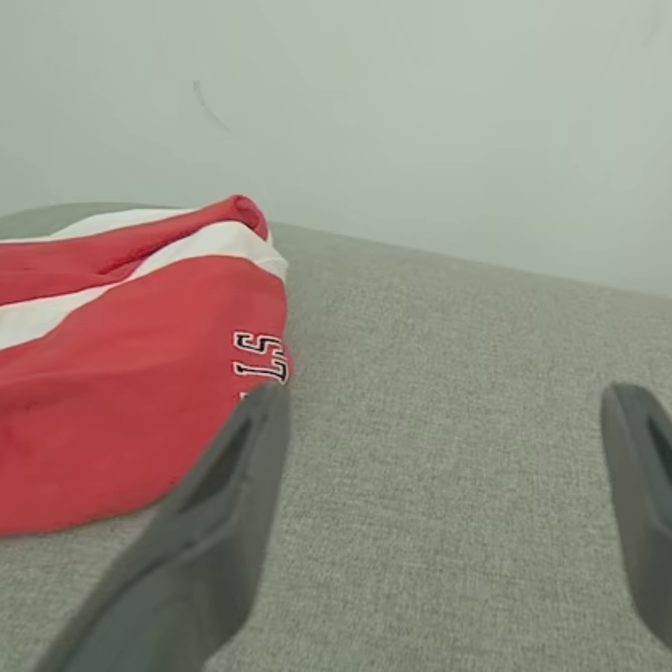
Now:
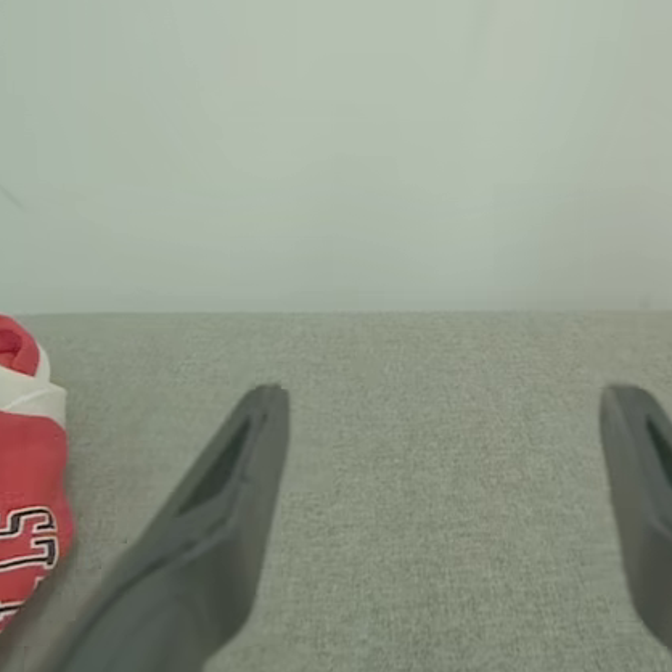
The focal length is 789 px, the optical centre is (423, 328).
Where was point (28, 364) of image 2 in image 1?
[263, 237]
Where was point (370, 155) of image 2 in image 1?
[533, 134]
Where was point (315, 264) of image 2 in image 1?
[461, 224]
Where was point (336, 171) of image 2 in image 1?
[500, 143]
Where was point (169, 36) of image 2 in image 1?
out of view
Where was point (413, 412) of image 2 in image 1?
[558, 346]
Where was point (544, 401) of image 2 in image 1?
[670, 361]
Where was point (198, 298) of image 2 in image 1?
[352, 234]
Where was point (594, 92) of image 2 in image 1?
out of view
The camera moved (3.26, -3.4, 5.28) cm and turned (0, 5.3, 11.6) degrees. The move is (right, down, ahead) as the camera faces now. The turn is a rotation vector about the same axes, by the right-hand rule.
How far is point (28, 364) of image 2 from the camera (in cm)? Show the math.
Same point in image 1: (263, 237)
Lens distortion: small
With the camera's turn undone = (263, 237) rotated by (0, -5.3, -11.6) degrees = (170, 277)
Parallax in x = 170 - 28 = 142 px
Pixels from centre = 170 - 423 = -253 px
Depth = (focal length * move right - pixels from centre * move ahead) / parallax = (789 * 3.26 - (-253) * 5.28) / 142 = (2572.14 - (-1335.84)) / 142 = 3907.98 / 142 = 27.5 cm
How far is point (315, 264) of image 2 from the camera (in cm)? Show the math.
Same point in image 1: (461, 224)
Lens distortion: small
With the camera's turn undone = (461, 224) rotated by (0, -5.3, -11.6) degrees = (367, 226)
Parallax in x = 367 - 315 = 52 px
Pixels from centre = 367 - 423 = -56 px
Depth = (focal length * move right - pixels from centre * move ahead) / parallax = (789 * 3.26 - (-56) * 5.28) / 52 = (2572.14 - (-295.68)) / 52 = 2867.82 / 52 = 55.2 cm
